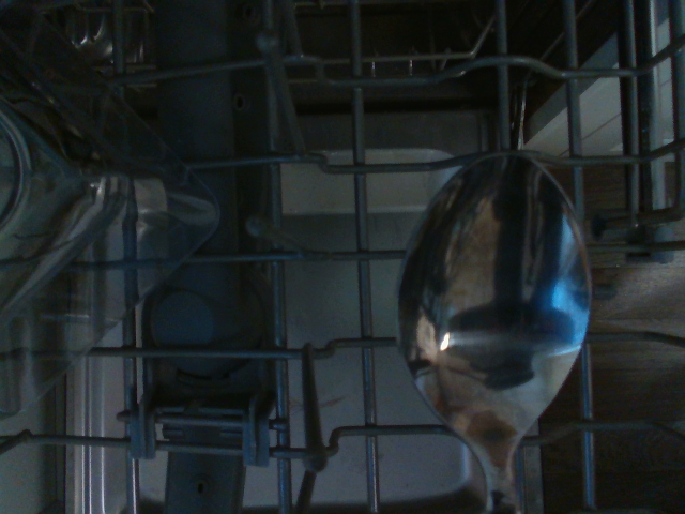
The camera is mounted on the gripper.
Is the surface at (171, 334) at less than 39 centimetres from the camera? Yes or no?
Yes

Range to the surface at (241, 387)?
22.8 centimetres

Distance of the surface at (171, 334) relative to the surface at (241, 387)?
3.1 centimetres

